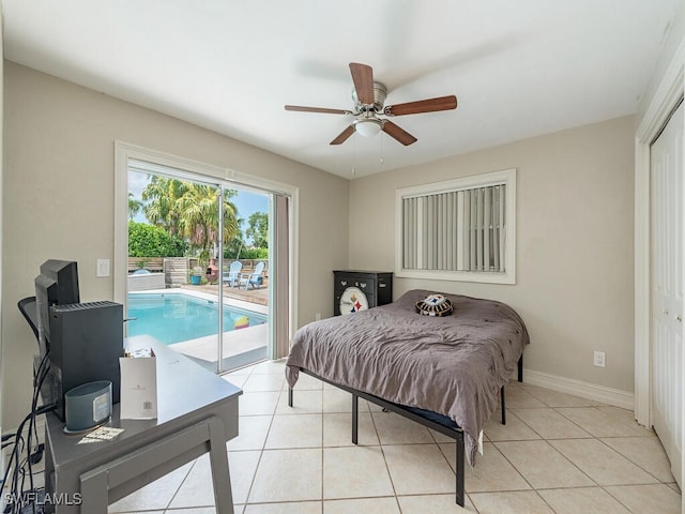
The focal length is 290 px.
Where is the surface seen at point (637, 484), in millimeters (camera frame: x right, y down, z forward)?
(1609, 1241, 1586)

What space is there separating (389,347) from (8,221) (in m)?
2.50

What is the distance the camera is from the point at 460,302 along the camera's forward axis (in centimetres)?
304

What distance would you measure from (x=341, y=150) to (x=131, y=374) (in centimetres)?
285

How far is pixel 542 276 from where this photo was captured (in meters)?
2.80

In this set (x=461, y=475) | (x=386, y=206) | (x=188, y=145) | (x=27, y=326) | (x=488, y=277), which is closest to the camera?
(x=461, y=475)

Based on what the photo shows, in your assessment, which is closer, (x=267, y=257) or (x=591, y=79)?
(x=591, y=79)

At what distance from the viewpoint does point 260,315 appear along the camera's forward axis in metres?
4.58

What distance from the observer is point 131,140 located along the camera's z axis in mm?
2287

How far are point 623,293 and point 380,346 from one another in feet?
7.14

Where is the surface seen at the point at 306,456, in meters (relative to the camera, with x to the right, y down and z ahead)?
(-0.22, 1.25, 1.82)

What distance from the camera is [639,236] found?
2.15 meters

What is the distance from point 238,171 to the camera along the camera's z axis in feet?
9.93

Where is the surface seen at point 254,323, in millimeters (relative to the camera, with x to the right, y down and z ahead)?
(-1438, 1089, 4730)

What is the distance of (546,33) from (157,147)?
2797 mm

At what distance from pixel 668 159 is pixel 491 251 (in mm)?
1504

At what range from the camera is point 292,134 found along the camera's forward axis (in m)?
2.81

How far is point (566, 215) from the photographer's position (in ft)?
8.79

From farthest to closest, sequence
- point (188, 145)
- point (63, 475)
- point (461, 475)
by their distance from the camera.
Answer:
point (188, 145) > point (461, 475) > point (63, 475)

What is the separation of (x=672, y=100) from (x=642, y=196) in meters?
0.78

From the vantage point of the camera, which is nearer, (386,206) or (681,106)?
(681,106)

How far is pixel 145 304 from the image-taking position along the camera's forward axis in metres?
3.27
